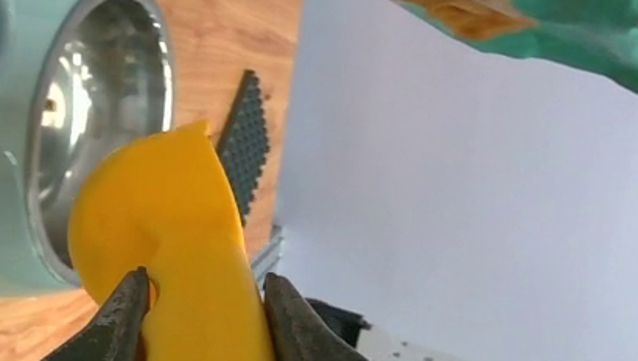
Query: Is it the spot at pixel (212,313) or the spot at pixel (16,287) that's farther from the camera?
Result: The spot at pixel (16,287).
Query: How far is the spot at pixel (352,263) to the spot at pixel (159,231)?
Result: 83.6 cm.
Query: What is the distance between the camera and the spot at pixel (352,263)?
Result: 98.4 cm.
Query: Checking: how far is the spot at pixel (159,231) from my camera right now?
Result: 15.9 cm.
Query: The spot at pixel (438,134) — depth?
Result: 93.4 cm.
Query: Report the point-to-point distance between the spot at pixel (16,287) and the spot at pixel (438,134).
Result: 73.6 cm.
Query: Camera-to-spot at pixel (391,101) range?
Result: 93.8 cm.
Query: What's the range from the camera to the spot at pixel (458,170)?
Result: 93.6 cm.
